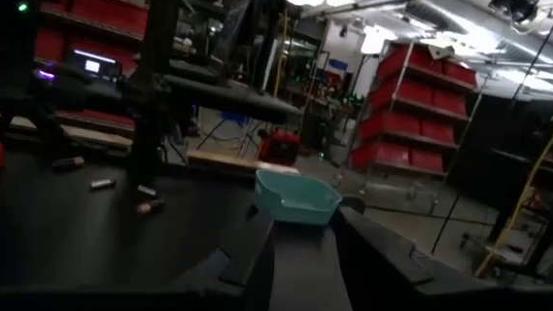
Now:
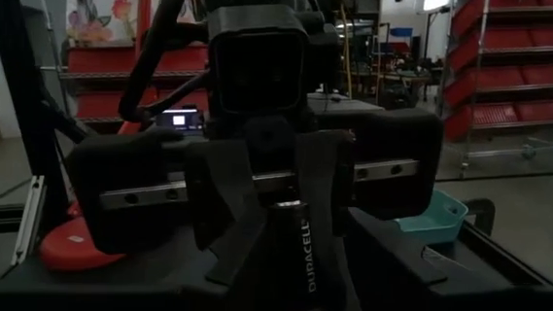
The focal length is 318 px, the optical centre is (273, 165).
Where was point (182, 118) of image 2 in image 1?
[96, 65]
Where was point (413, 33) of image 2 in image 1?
[347, 69]
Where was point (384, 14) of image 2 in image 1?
[327, 44]
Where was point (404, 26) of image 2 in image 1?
[342, 60]
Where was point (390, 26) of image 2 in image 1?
[329, 56]
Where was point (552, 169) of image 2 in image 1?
[425, 211]
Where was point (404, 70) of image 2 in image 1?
[332, 98]
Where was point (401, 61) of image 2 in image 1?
[332, 90]
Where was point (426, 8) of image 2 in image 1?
[363, 50]
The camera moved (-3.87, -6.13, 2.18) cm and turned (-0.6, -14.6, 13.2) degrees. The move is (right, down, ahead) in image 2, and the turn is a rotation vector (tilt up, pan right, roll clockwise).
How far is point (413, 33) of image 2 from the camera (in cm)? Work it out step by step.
In image 1: (347, 69)
Lens distortion: small
Corrected for the turn = (347, 69) rotated by (0.6, 14.6, -13.2) degrees = (412, 31)
Disparity in y = 31 − 33 = -2 px, too small to triangulate
Depth ≈ 488.1 cm
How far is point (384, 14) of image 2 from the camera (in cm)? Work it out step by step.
In image 1: (327, 44)
Lens distortion: small
Corrected for the turn = (327, 44) rotated by (0.6, 14.6, -13.2) degrees = (383, 12)
Disparity in y = 12 − 14 = -2 px, too small to triangulate
Depth ≈ 484.7 cm
